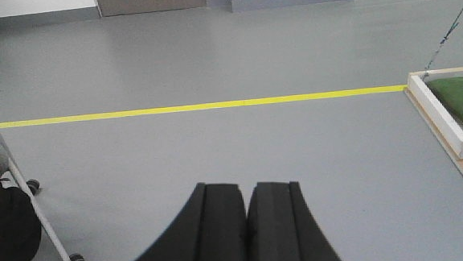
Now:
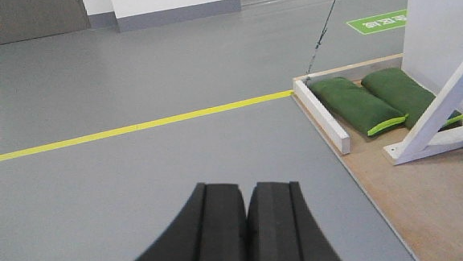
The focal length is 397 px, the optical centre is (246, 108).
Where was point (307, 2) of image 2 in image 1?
out of view
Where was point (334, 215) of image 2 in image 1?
[445, 220]
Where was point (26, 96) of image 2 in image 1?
[147, 62]
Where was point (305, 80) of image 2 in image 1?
[422, 76]
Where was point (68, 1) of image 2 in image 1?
out of view
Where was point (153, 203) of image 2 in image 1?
[257, 175]
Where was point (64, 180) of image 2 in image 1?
[178, 141]
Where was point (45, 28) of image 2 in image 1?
[166, 3]
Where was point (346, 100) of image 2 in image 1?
out of view
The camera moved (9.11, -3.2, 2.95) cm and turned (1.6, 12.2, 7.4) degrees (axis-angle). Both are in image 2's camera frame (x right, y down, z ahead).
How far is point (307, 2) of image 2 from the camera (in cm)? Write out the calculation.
In image 1: out of view, so can't triangulate
Depth ~ 309.6 cm
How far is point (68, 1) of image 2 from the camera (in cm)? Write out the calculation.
In image 1: out of view, so can't triangulate
Depth ~ 307.5 cm
